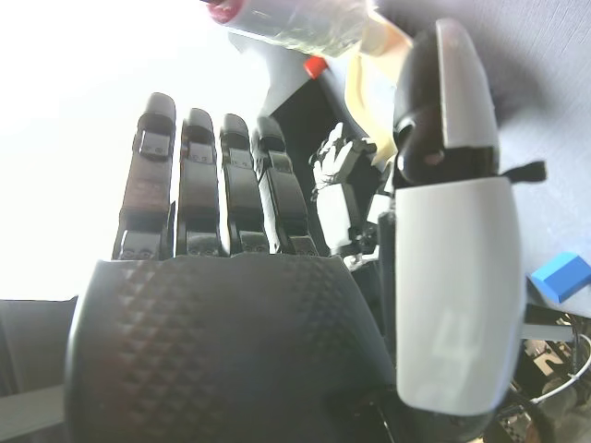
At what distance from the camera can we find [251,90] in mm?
524

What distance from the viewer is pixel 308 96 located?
2.207ft

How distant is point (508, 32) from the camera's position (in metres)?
0.148

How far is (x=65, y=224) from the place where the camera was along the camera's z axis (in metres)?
0.528

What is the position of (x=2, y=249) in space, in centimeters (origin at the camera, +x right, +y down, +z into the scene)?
(-53.3, 2.1, 49.9)

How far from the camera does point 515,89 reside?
17.2cm

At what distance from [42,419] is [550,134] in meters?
2.565

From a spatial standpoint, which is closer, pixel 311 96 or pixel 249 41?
pixel 249 41

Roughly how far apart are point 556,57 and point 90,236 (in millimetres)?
697

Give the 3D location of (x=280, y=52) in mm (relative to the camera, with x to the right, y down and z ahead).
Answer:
(-29, -320, 497)

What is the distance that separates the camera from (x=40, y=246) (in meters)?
0.533

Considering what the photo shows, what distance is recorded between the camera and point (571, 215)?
21.1 cm

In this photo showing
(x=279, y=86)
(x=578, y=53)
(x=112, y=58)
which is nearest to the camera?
(x=578, y=53)

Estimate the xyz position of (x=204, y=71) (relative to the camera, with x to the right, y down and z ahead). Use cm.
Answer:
(-15.0, -26.9, 46.6)

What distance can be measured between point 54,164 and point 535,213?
25.31 inches

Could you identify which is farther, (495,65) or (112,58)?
(112,58)

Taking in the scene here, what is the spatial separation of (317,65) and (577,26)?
1.373 feet

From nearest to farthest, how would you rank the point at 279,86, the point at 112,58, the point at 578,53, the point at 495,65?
the point at 578,53 → the point at 495,65 → the point at 112,58 → the point at 279,86

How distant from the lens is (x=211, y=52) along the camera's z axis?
452mm

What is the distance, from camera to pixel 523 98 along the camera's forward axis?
0.171m

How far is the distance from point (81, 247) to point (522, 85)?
70.9 centimetres

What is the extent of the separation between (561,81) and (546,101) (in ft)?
0.063

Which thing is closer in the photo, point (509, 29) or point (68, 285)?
point (509, 29)
